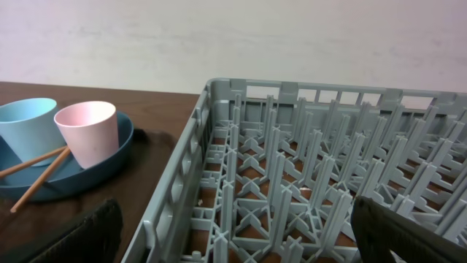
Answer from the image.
**Sliding the camera sideways to centre the blue plate at 71,179, which way should it move, right or left?
Options: right | left**
left

**After mirroring the image top-to-bottom, on which side of the gripper, right or left, would the light-blue cup at 30,132 sit?
Options: right | left**
left

